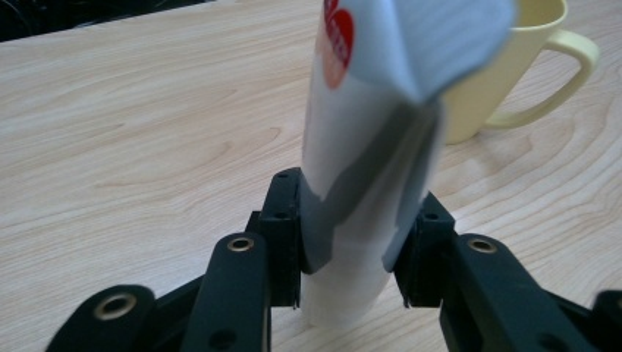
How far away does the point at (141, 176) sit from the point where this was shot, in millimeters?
232 mm
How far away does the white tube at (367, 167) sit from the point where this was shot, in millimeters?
60 mm
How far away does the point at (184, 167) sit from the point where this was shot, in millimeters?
237 mm
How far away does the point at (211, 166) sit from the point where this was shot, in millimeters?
238 mm
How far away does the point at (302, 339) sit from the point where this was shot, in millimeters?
171 mm
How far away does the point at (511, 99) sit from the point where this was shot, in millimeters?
289 mm
